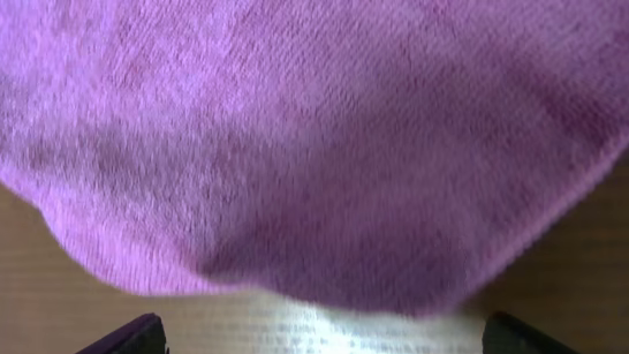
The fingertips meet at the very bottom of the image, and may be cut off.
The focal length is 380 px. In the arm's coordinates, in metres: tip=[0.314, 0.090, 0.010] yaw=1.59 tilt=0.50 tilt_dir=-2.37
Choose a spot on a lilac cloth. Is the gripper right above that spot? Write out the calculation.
Lilac cloth: at (326, 151)
Going straight down, the gripper lands at: (342, 316)
Offset right in the picture ≈ -0.005 m
Offset up in the picture ≈ 0.050 m
Picture right, in the arm's axes = (cos(yaw), sin(yaw)) = (cos(1.59), sin(1.59)) = (-0.019, 1.000)
Picture up, in the arm's axes = (-sin(yaw), cos(yaw)) = (-1.000, -0.019)
Move = offset right × picture right + offset up × picture up = -0.005 × (-0.019, 1.000) + 0.050 × (-1.000, -0.019) = (-0.050, -0.006) m
New position = tip + move = (0.314, 0.090) + (-0.050, -0.006) = (0.264, 0.084) m
Distance to move = √((-0.050)² + (-0.006)²) = 0.050 m
Lined up (within 0.02 m)? 0.050 ≥ 0.02, so no
